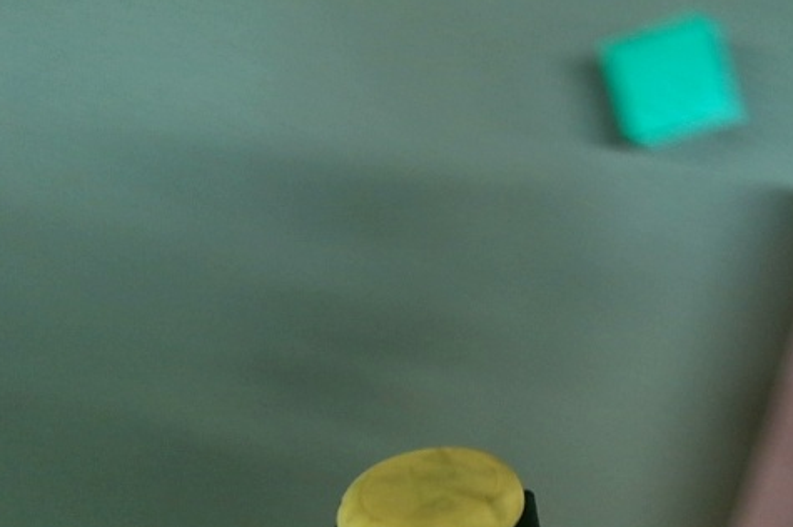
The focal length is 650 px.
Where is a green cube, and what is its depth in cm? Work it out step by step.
Location: (668, 72)
Opposite edges: (610, 97), (730, 64)
Size in pixels = √((730 − 610)² + (97 − 64)²) = 124 px
Actual size ≈ 5.7 cm
Depth = focal length × actual size / size in pixels = 650 × 5.7 / 124 = 29.9 cm
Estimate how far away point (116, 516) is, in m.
0.44
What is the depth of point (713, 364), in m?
0.37
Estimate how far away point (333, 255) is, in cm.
38.8
